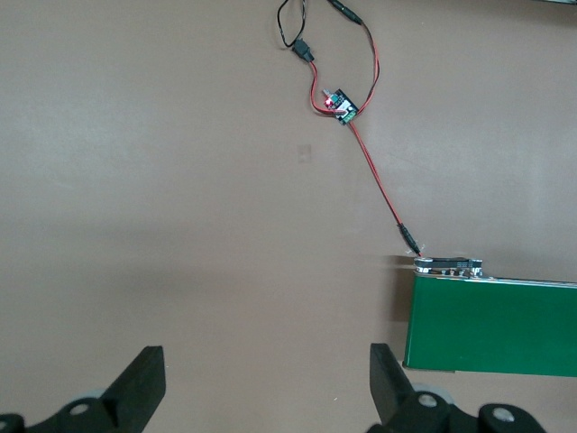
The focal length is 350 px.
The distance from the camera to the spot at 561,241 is 61.0 centimeters.
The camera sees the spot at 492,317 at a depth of 54.7 centimeters.
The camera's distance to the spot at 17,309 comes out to 59.0 centimeters.
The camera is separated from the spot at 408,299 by 61.3 centimeters.
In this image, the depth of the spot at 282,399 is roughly 62.5 centimeters.
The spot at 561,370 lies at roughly 55.6 centimeters from the camera.
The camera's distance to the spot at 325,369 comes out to 62.2 centimeters.
